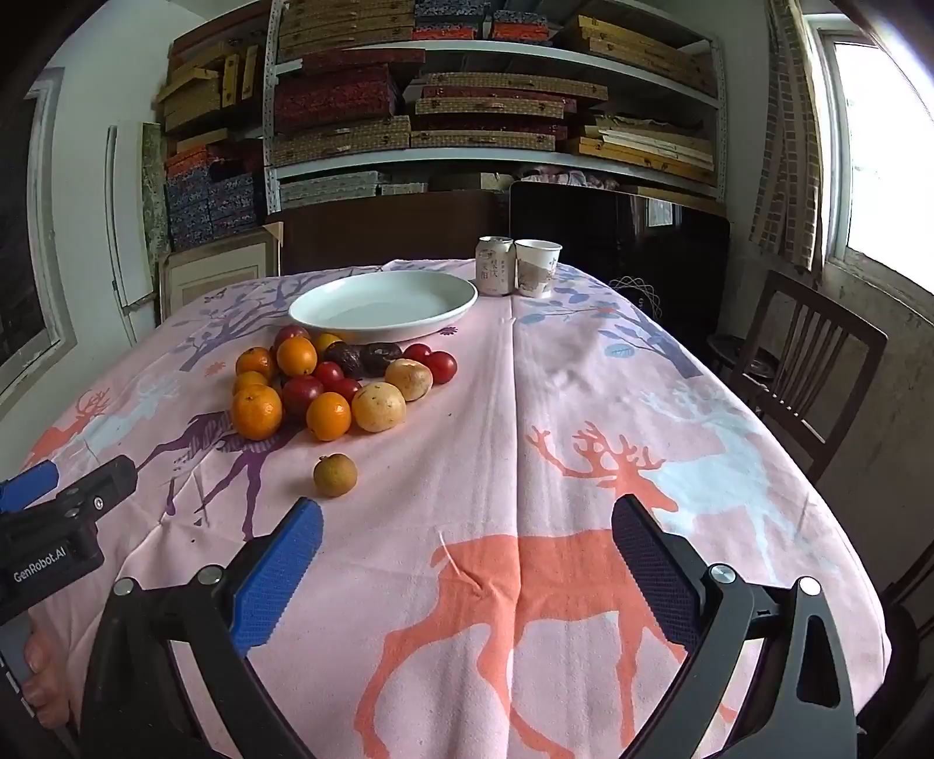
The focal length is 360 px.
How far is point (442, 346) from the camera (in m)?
0.41
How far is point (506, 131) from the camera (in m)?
1.06
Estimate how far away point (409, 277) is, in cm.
56.4
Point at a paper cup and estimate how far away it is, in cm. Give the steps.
Position in the image: (537, 267)
Edges: (516, 268), (555, 268)
Apparent size = 555 - 516 = 39 px
Actual size ≈ 6.0 cm
Depth = focal length × actual size / apparent size = 360 × 6.0 / 39 = 55.4 cm
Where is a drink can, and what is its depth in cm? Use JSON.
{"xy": [495, 264], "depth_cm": 53.2}
